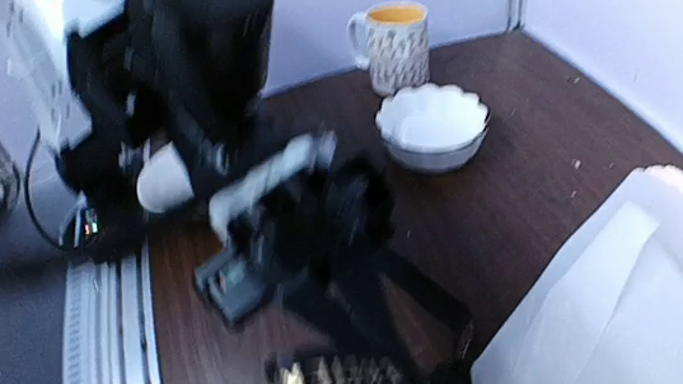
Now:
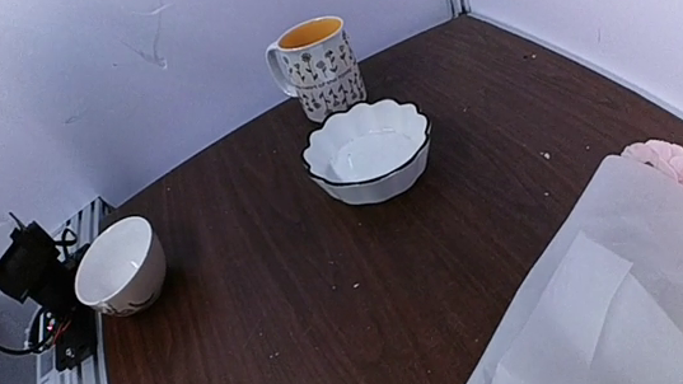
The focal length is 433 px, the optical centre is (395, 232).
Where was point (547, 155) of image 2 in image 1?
[578, 164]
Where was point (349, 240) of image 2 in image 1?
[405, 197]
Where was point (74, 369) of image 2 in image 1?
[113, 265]
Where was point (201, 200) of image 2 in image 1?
hidden
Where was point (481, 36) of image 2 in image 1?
[532, 52]
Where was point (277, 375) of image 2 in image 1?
hidden
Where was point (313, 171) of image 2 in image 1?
[382, 131]
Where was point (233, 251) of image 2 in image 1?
hidden
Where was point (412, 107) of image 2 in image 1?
[475, 96]
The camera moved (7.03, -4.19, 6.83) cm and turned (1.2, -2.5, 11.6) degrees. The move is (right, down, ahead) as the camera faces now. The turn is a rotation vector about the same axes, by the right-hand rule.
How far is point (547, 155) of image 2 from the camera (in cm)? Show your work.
Match in image 1: (578, 164)
Lens distortion: too large to triangulate
Depth: about 43.3 cm
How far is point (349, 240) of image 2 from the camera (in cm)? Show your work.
Match in image 1: (405, 197)
Lens distortion: small
Corrected for the turn = (405, 197) rotated by (-1.2, 2.5, -11.6) degrees = (417, 203)
Disparity in x = 417 - 349 = 68 px
Pixels from centre = 417 - 395 = 22 px
Depth = (focal length * move right - pixels from centre * move ahead) / disparity = (433 * 7.03 - 22 * 6.83) / 68 = (3043.99 - 150.26) / 68 = 2893.73 / 68 = 42.6 cm
